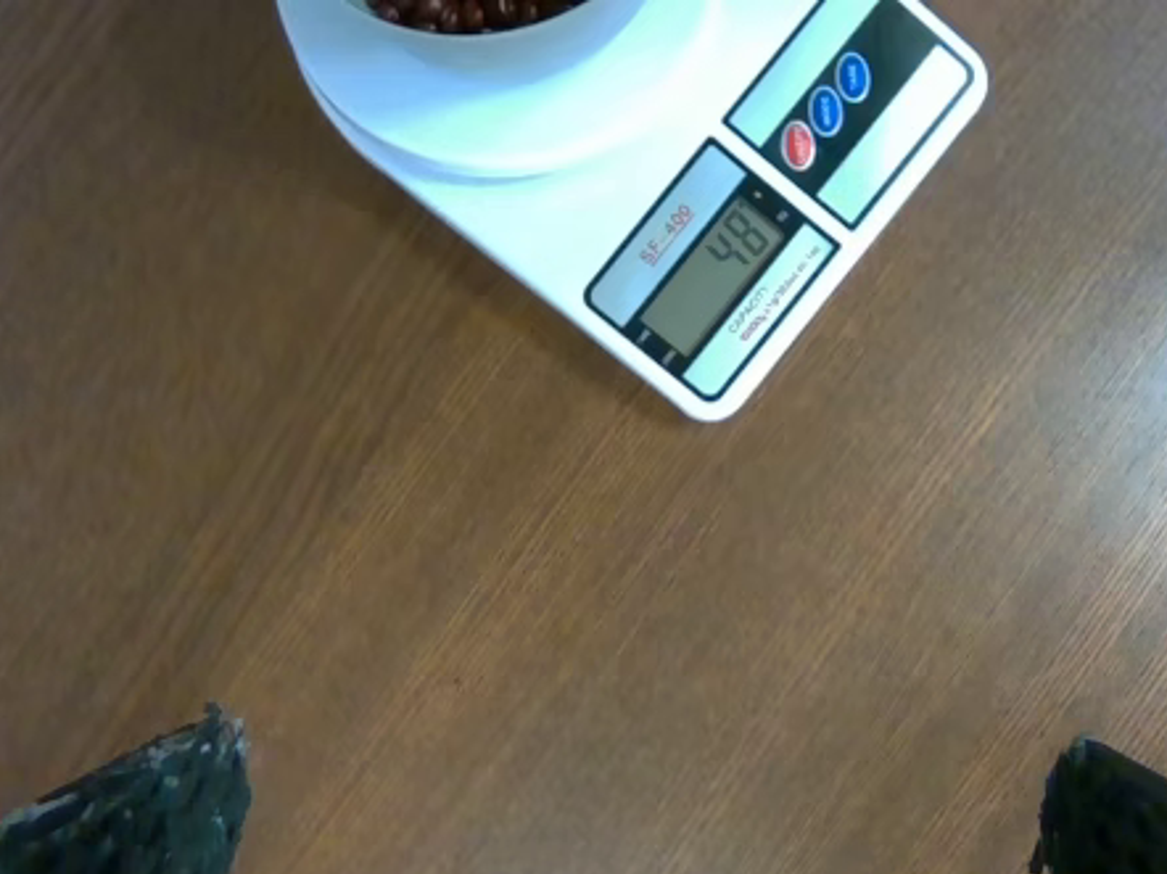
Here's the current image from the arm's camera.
**Question:** What horizontal direction, left or right, takes the blue MODE button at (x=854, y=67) to the scale at (x=677, y=180) in this picture?
**Answer:** left

**Question:** what move in the camera's directions, left/right, up/down and forward/back, gets the blue MODE button at (x=854, y=67) to where the display at (x=743, y=241) is? (Unit: inches) Use signs: + is right and up and forward.
**Answer:** [-1.4, -2.3, +0.0]

**Question:** Does the display come in narrower than 0.38 in?
**Answer:** no

